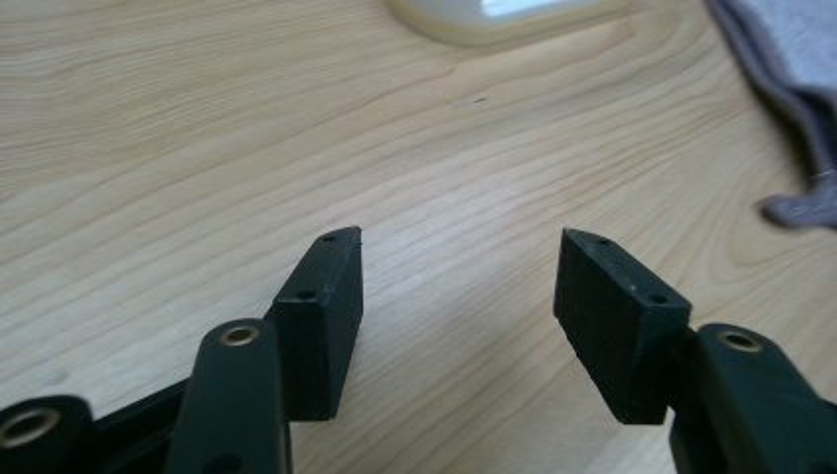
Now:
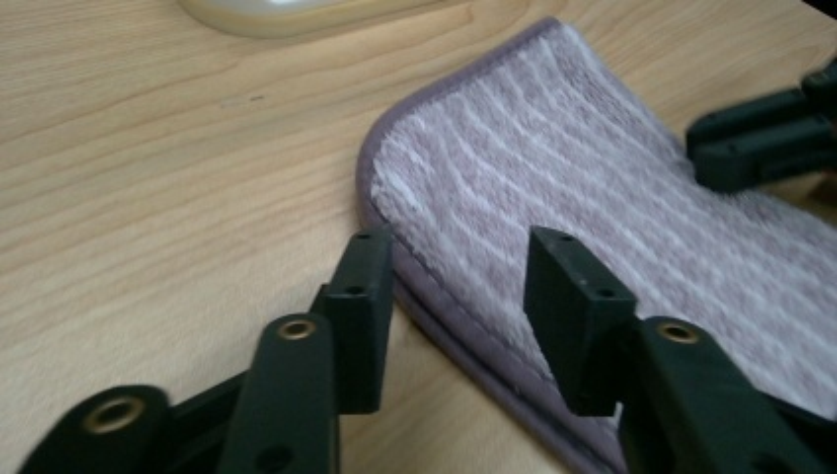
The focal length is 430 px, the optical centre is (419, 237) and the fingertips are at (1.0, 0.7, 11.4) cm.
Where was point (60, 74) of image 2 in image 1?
[323, 74]
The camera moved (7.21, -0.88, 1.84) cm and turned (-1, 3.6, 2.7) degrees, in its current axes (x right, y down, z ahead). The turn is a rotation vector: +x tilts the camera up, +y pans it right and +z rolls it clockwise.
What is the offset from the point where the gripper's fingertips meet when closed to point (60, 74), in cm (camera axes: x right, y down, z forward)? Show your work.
Same point in image 1: (323, 74)
Lens distortion: small
Corrected for the turn = (323, 74) rotated by (1, -3.6, -2.7) degrees = (285, 68)
Shift in x = 285 - 60 = 225 px
Pixels from centre = 285 - 419 = -134 px
Depth = (focal length · move right - pixels from centre · move ahead) / shift = (430 · 7.21 - (-134) · 1.84) / 225 = (3100.3 - (-246.56)) / 225 = 3346.86 / 225 = 14.9 cm
Right of the camera ≈ -12.6 cm
Down from the camera ≈ -5.7 cm
From the fingertips = (right, down, depth) - fingertips = (-12.6, -5.7, 14.9) - (1.0, 0.7, 11.4) = (-13.6, -6.4, 3.5) cm
Would closing now pinch that exact spot? no
